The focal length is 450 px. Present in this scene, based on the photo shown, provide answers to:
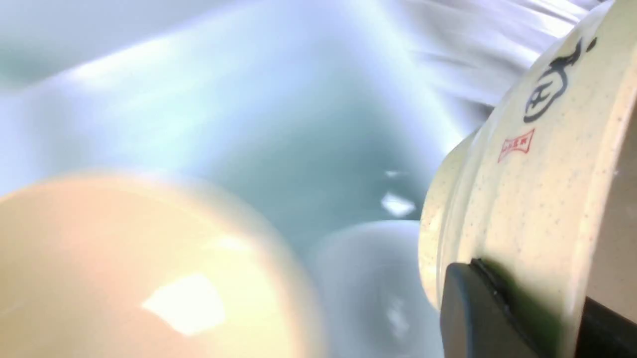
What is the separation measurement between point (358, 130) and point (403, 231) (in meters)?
0.122

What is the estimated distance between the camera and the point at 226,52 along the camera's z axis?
48.2 centimetres

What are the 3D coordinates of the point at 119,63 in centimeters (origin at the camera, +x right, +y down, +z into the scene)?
(-21.7, -13.1, 48.5)

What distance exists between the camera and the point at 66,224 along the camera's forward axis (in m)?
0.298

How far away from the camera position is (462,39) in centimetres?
38.1

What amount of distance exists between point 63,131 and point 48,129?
1.7cm

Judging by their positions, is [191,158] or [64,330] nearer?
[64,330]

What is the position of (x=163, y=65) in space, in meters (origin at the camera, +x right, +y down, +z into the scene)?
(-0.168, -0.127, 0.482)

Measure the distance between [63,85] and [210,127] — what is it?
168 mm

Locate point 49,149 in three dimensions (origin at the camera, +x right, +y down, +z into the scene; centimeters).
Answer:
(-27.3, -3.5, 45.3)

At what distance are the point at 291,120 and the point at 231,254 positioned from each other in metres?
0.191

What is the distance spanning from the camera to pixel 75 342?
0.300 metres

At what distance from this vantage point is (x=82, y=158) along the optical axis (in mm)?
450

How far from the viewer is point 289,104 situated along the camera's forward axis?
45.7cm

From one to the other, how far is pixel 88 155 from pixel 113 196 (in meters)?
0.185

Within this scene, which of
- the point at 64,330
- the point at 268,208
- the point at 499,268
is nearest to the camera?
the point at 499,268

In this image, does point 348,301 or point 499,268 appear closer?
point 499,268

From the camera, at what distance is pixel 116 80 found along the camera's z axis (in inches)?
18.85

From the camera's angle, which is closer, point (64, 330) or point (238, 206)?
point (64, 330)

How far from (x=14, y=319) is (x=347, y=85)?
33.4cm

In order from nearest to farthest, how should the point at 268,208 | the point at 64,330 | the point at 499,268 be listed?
the point at 499,268 → the point at 64,330 → the point at 268,208

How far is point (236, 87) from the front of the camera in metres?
0.469

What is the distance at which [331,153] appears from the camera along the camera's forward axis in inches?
17.08
